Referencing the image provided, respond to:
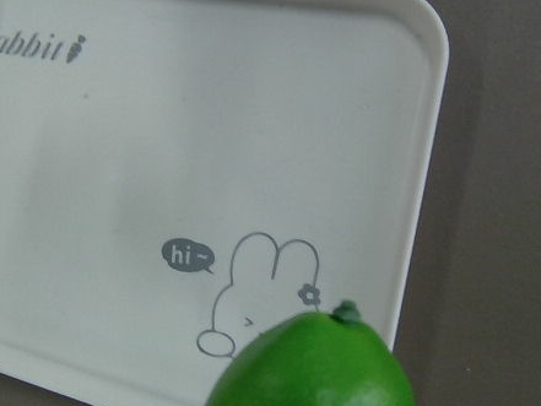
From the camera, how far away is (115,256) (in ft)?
0.950

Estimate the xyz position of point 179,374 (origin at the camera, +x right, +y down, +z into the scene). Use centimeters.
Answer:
(-4.4, 8.4, 27.5)

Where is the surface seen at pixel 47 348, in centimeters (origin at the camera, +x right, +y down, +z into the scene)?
(-11.8, 7.7, 29.3)

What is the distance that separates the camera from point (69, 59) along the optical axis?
0.310 meters

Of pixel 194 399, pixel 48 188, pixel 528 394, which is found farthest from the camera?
pixel 48 188

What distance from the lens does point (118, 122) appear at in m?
0.299

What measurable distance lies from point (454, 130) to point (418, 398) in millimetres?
119

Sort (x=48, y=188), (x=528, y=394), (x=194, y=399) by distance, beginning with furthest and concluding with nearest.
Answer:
(x=48, y=188), (x=194, y=399), (x=528, y=394)

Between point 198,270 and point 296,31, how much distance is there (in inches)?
5.03

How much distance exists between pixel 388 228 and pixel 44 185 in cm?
18.3

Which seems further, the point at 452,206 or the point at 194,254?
the point at 194,254

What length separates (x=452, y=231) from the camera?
0.255 m

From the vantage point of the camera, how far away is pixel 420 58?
26.5cm

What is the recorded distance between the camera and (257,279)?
27.1cm

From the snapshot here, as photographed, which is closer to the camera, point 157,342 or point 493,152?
point 493,152

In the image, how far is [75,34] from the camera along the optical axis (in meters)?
0.311

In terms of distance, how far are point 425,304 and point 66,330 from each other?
180 mm

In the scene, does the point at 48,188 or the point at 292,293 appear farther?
the point at 48,188

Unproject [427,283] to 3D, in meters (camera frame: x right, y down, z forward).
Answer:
(0.069, 0.036, 0.254)

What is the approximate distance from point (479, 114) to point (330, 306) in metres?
0.108

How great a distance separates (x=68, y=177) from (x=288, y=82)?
0.422 feet

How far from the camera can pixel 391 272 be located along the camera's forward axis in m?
0.257

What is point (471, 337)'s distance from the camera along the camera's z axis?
0.814 feet
